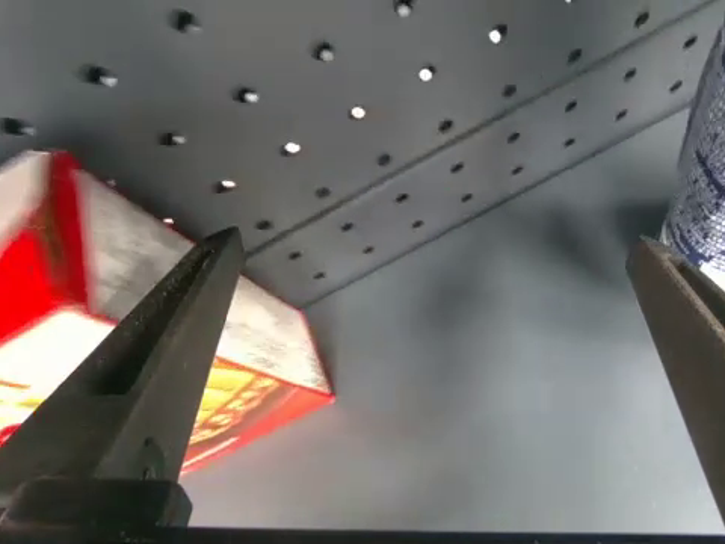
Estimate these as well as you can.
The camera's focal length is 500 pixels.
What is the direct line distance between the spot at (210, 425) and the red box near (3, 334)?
0.089 m
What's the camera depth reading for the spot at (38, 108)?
0.123 m
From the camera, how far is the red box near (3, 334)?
0.102 m
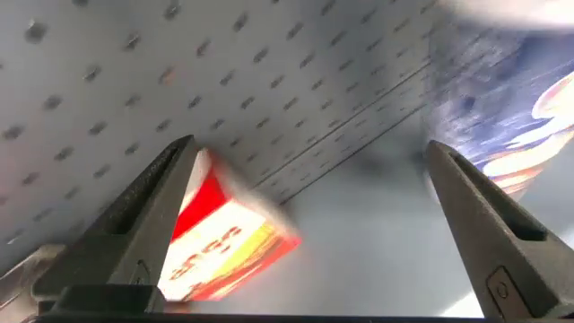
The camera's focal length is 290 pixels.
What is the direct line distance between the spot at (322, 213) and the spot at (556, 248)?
0.223 m
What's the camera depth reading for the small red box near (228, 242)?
0.207 m
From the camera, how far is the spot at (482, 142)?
0.190 m
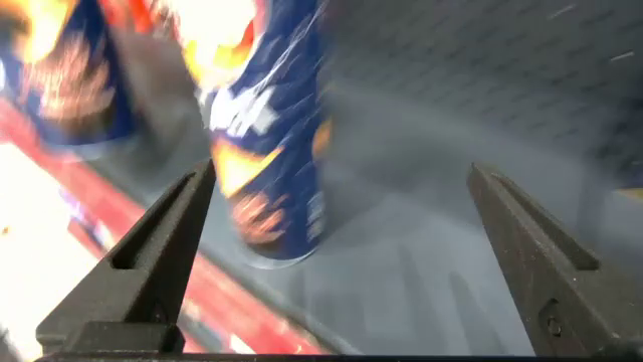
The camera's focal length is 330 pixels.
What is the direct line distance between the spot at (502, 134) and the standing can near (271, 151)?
0.315 m
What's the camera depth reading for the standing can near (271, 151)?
0.177 m
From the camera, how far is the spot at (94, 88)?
0.219 m
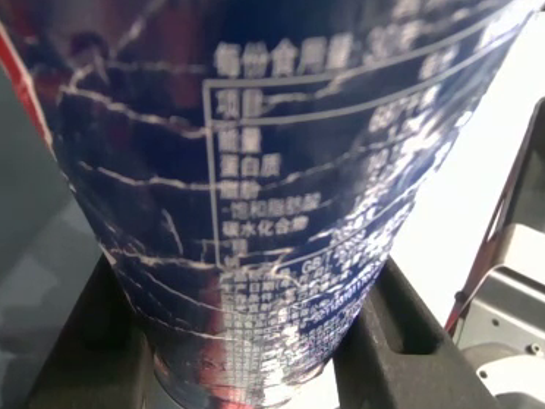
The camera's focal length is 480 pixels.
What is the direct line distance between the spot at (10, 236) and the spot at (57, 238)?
0.027 m
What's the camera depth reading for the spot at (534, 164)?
0.493 m
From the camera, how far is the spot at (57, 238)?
0.258 m
